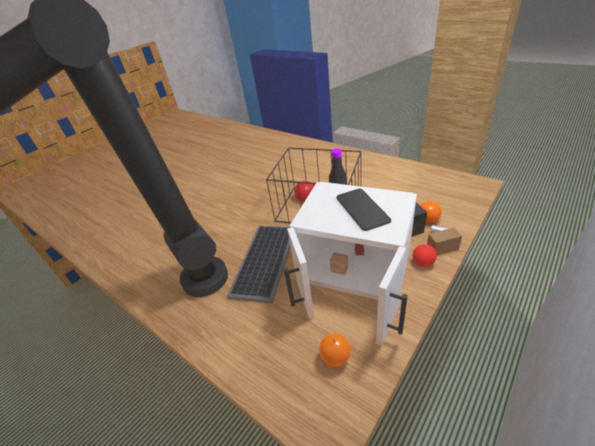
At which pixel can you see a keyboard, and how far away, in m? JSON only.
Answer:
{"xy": [262, 265], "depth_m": 0.994}

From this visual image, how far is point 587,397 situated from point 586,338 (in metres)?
0.165

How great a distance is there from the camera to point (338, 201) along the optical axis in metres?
0.882

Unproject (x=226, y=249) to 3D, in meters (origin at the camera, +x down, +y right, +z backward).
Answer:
(0.085, -0.229, -1.094)

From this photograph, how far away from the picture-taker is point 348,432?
647 millimetres

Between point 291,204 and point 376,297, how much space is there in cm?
50.4

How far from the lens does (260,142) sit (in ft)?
5.505

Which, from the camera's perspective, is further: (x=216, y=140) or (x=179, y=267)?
(x=216, y=140)

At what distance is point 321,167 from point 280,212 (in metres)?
0.329

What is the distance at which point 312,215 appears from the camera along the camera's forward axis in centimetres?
84.6

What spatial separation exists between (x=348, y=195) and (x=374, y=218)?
115 mm

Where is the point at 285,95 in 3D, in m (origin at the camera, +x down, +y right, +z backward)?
(-0.760, -0.073, -2.023)

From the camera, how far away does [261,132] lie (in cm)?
176.6

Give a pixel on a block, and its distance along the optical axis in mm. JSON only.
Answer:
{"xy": [338, 263], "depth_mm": 908}

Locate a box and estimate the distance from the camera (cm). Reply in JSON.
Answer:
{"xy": [445, 241], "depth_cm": 93.6}

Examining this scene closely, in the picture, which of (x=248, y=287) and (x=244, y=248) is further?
(x=244, y=248)

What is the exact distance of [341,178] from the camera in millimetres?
1069

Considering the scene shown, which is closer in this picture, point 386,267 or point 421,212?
point 386,267

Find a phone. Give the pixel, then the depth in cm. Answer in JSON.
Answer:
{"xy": [363, 209], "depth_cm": 82.7}

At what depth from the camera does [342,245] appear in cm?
101.9

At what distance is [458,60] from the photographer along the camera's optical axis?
195.4cm
